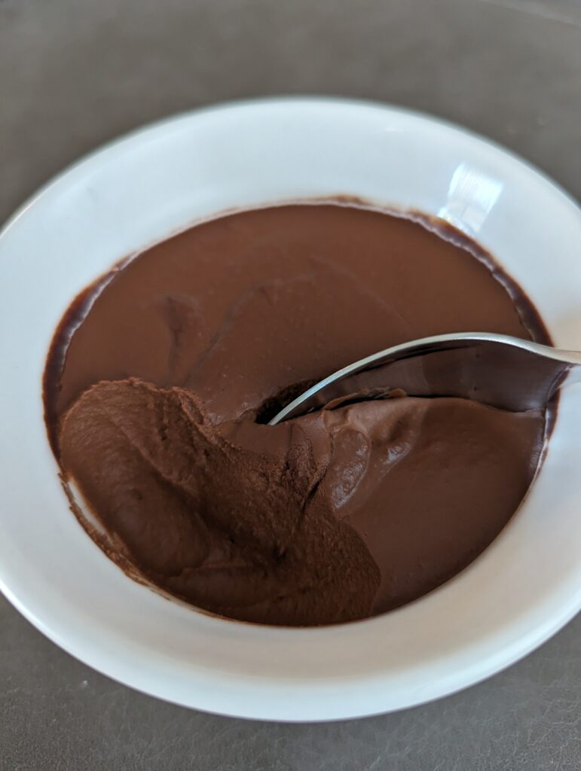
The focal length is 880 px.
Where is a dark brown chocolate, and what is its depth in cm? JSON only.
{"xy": [303, 473], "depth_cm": 17.4}
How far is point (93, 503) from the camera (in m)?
0.177
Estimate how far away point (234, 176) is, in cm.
20.8
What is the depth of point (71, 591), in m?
0.160
